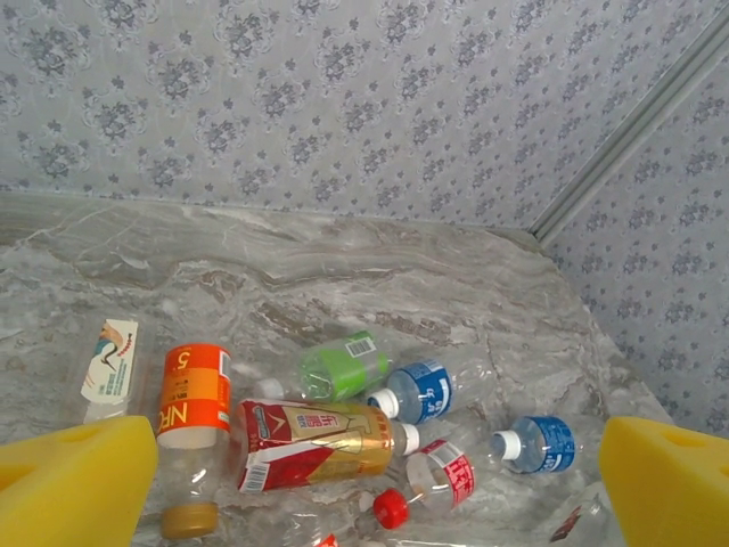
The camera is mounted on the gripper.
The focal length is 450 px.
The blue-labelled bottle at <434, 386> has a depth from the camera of 48.1 centimetres.
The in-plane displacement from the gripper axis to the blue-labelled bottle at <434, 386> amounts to 6.4 centimetres right and 24.5 centimetres down.
